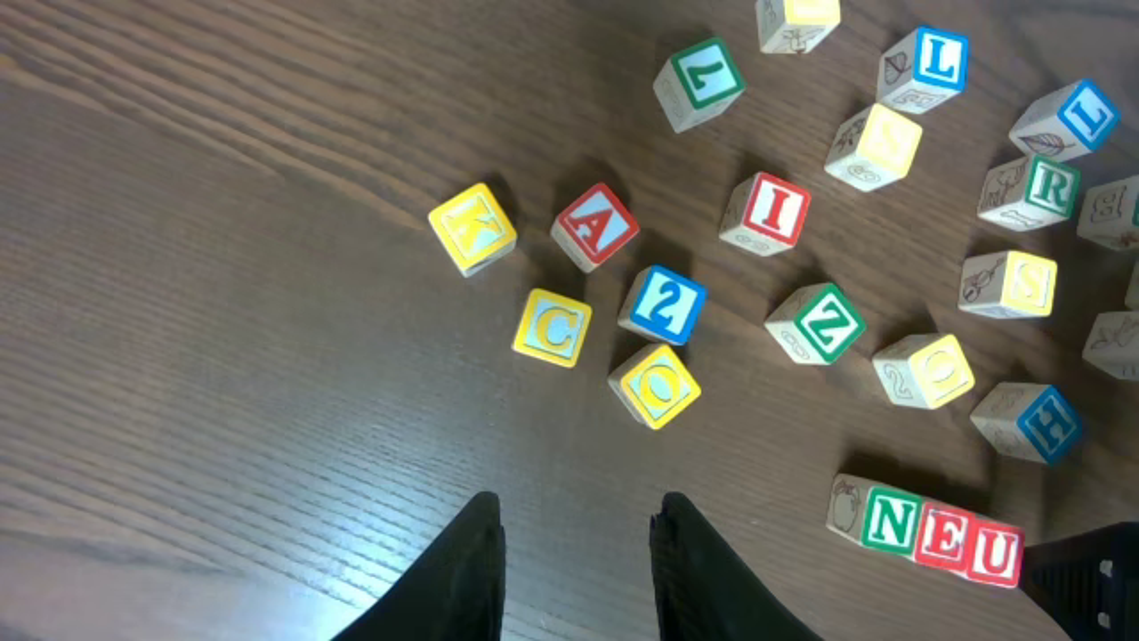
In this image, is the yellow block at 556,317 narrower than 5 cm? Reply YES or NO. YES
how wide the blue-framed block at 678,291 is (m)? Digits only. 0.030
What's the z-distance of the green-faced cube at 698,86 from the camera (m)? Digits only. 0.279
